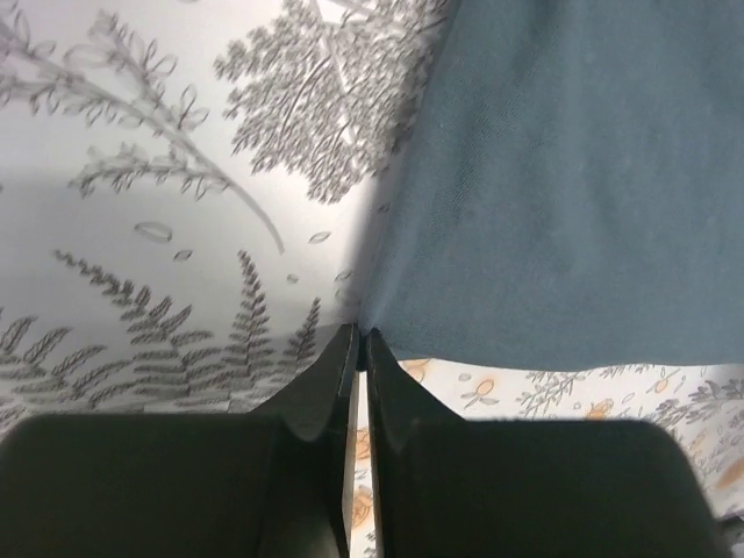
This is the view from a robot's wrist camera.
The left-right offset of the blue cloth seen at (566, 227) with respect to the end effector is 0.072 m right.
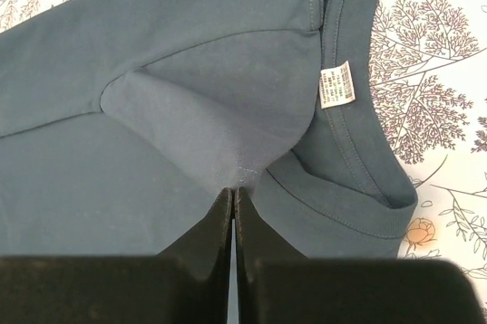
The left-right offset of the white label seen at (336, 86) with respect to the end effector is 0.068 m right.
